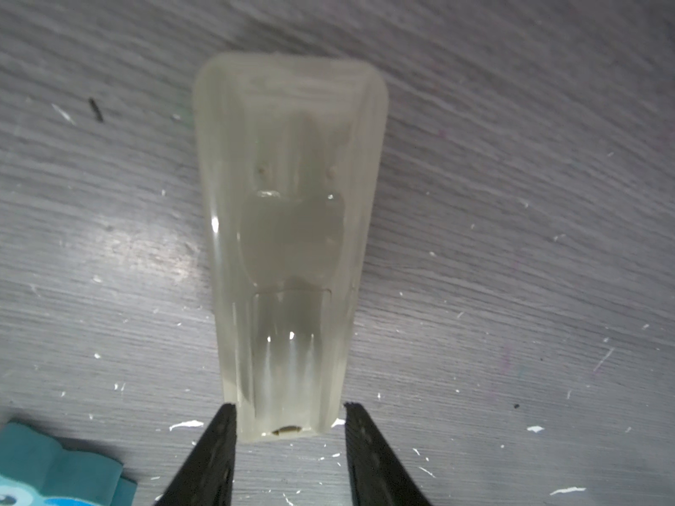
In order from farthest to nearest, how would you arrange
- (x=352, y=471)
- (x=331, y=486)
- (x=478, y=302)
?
(x=331, y=486), (x=478, y=302), (x=352, y=471)

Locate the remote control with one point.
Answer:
(287,245)

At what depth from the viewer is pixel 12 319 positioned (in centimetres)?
8.3

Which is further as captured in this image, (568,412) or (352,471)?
(568,412)

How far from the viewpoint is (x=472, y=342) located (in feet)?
0.493

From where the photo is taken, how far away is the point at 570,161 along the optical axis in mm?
118

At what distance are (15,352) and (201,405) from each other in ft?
0.245

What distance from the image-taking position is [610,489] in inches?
10.97

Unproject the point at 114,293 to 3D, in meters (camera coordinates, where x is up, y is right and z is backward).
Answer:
(-0.013, -0.080, -0.090)

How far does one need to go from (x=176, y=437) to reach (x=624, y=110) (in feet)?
0.720

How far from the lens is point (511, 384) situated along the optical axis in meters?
0.174

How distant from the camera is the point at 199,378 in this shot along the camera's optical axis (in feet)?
0.381

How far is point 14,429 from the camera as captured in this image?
3.90 inches

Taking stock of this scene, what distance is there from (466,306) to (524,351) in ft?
0.172

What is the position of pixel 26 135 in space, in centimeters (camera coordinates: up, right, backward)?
(3.0, -8.5, -6.5)

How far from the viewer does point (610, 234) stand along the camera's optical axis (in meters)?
0.140

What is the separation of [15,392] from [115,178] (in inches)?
3.96

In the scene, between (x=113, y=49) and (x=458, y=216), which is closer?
(x=113, y=49)
